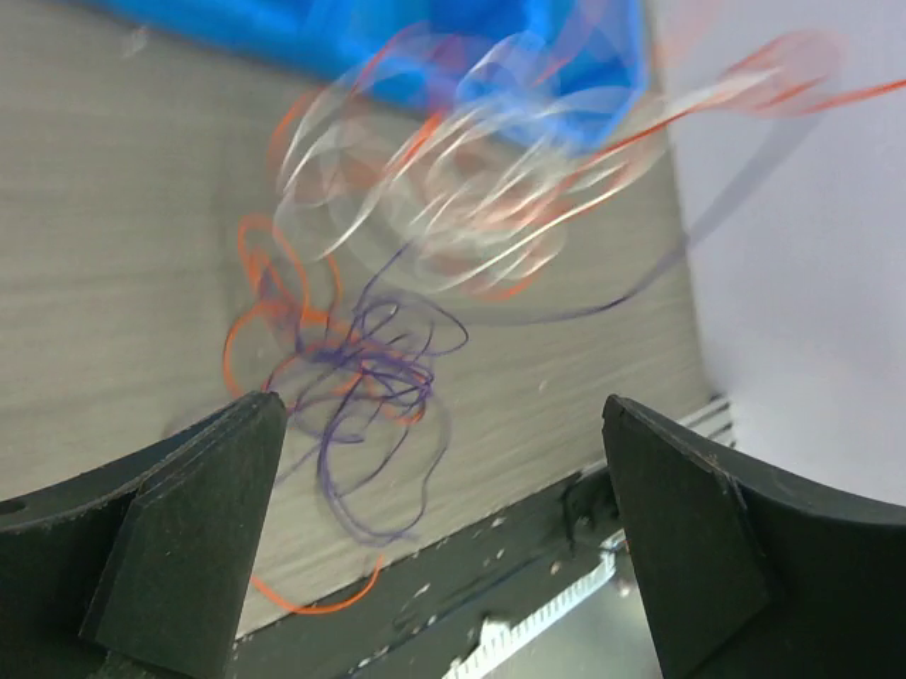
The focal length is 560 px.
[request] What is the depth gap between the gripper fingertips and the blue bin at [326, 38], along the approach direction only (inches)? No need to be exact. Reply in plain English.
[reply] Something like 11 inches.
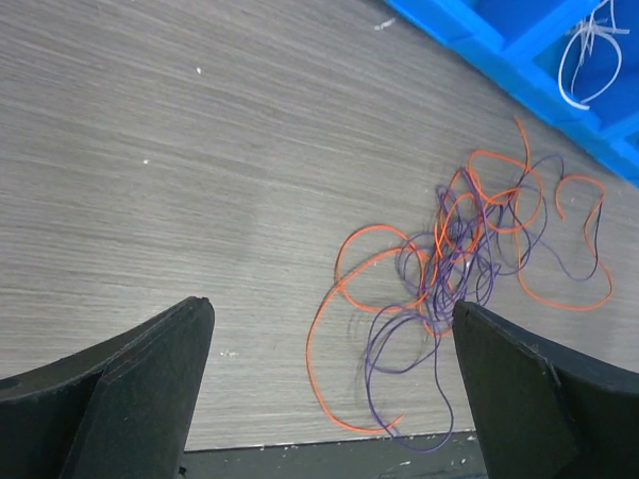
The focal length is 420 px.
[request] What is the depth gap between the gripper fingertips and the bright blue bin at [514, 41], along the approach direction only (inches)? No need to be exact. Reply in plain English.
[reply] Something like 10 inches.
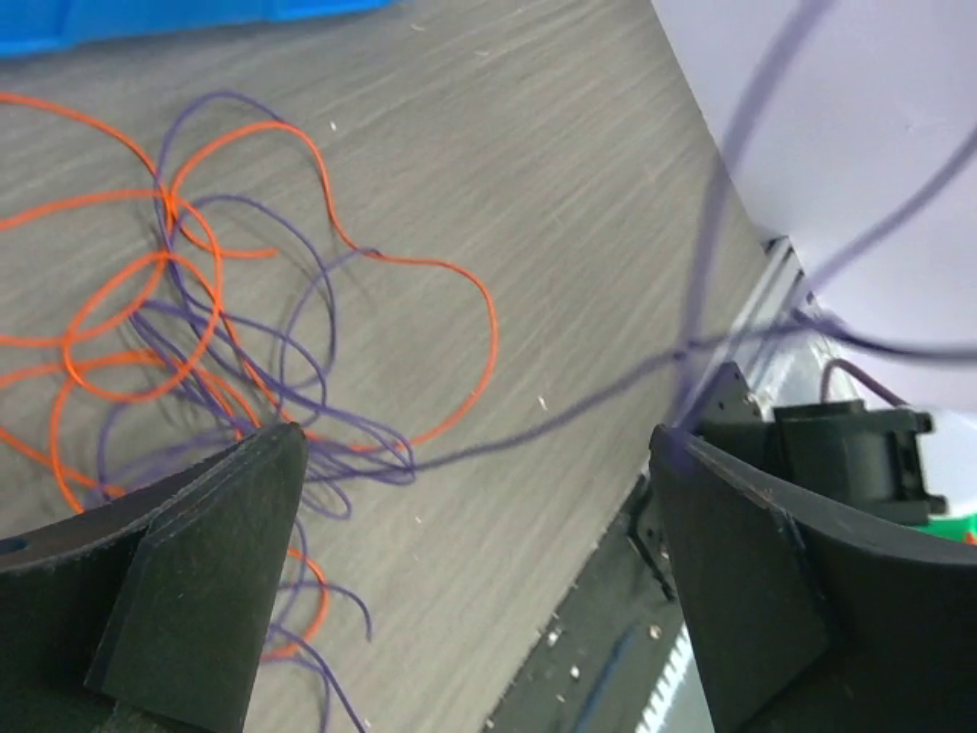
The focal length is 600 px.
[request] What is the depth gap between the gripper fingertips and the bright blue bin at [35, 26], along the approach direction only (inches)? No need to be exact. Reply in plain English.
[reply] Something like 5 inches.
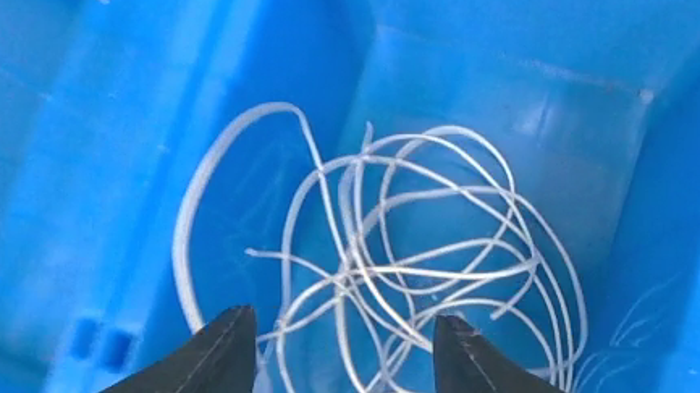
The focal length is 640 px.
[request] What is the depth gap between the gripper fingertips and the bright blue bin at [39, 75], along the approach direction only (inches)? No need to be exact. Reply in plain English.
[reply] Something like 7 inches.
